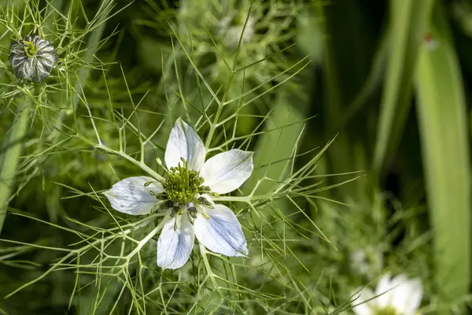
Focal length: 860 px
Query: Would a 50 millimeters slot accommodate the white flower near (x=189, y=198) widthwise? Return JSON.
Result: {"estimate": true}
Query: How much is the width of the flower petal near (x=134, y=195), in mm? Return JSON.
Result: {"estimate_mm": 10}
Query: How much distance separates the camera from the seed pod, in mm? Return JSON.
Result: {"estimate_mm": 227}
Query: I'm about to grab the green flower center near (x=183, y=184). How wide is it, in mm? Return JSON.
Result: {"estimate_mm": 10}
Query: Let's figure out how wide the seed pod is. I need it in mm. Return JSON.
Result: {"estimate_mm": 12}
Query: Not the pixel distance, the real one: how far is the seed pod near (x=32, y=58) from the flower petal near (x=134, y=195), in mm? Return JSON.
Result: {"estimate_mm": 45}
